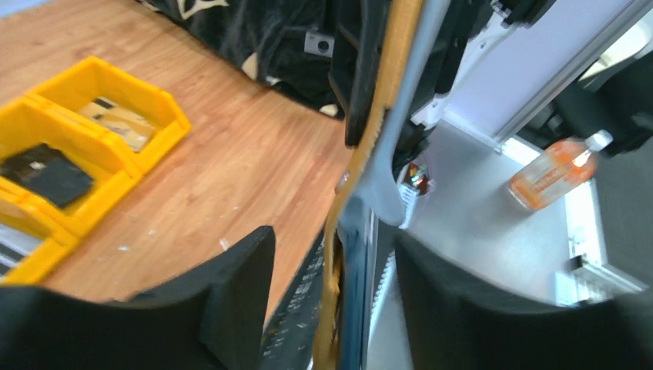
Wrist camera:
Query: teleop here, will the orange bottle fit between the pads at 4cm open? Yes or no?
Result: No
